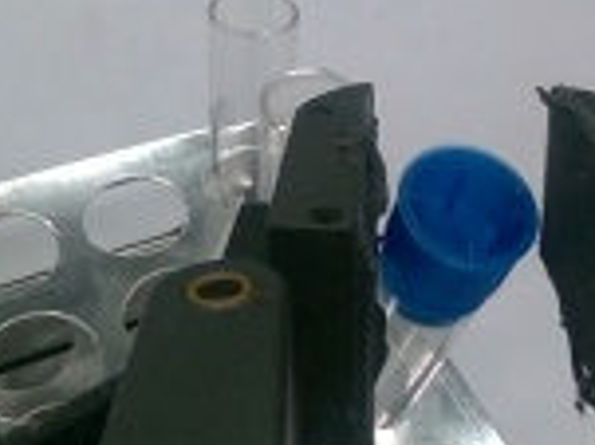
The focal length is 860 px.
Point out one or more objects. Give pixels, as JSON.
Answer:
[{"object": "blue-capped tube", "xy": [451, 246]}]

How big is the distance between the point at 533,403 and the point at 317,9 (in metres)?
0.172

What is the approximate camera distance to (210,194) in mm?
163

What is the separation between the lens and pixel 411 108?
29.2cm

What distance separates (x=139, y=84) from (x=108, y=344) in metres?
0.160

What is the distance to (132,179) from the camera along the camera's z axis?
0.164m

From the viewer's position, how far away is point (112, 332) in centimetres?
14.4

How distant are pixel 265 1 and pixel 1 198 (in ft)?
0.196

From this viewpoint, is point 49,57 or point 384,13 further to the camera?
point 384,13

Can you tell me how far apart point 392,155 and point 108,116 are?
0.091m

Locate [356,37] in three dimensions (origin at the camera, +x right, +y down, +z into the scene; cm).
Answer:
(2.2, -6.9, 31.4)

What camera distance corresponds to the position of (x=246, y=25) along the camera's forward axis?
0.139m

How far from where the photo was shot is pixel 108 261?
0.152 metres

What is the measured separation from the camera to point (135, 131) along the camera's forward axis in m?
0.272

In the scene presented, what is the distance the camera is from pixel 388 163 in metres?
0.273

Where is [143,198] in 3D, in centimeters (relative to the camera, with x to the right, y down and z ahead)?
(-2.8, -0.5, 16.1)
